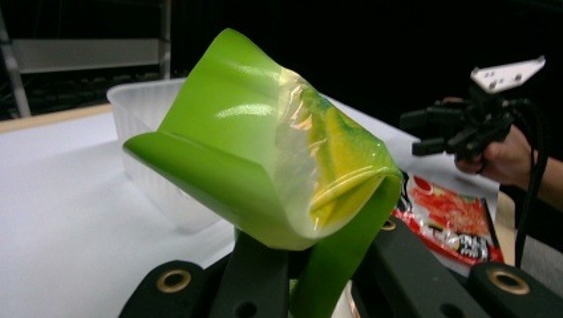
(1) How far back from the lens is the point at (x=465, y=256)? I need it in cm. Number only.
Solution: 29.4
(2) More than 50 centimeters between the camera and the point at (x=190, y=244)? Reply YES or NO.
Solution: NO
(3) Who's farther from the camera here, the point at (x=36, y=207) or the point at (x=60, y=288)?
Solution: point at (x=36, y=207)
